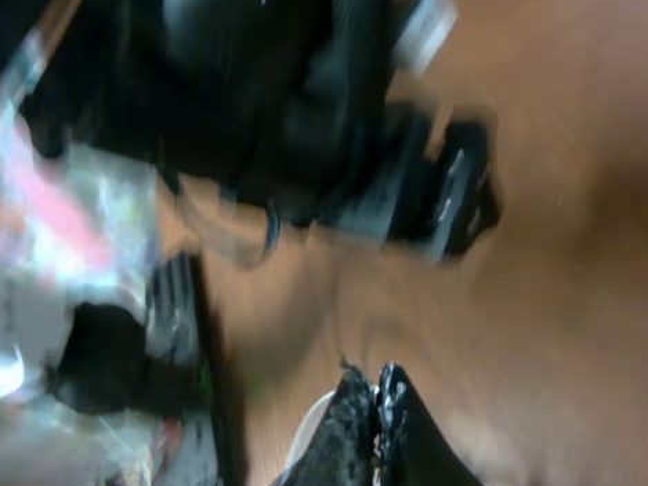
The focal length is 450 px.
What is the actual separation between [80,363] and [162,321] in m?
0.168

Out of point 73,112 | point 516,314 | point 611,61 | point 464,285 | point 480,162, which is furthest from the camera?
point 611,61

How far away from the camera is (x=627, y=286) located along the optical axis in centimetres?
30.8

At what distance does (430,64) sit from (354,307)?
33.1 cm

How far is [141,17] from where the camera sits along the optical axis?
13.2 cm

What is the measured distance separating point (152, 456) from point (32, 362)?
147 millimetres

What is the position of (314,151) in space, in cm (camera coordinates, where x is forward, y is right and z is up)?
(18.1, -0.3, 3.7)

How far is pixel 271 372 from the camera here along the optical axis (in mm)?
438

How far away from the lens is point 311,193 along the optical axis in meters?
0.190

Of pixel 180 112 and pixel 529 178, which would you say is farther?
pixel 529 178

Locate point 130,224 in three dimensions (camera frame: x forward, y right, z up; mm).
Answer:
(997, -412, 40)

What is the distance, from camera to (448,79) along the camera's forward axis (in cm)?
52.4

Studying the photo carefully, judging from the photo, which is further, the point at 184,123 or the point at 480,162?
the point at 480,162

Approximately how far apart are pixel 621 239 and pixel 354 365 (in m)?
0.240

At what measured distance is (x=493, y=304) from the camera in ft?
1.162

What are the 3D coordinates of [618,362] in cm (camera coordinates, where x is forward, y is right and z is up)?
(28.7, 20.0, -8.1)

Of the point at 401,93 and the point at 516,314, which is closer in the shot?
the point at 516,314

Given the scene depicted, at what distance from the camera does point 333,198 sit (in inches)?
7.78

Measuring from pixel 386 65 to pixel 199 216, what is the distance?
49.1 cm

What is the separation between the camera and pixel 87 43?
13.2cm

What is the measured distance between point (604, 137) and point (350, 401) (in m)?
0.408

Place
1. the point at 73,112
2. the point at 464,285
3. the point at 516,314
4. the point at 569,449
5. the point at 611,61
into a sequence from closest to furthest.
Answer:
1. the point at 73,112
2. the point at 569,449
3. the point at 516,314
4. the point at 464,285
5. the point at 611,61

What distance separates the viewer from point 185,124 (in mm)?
149
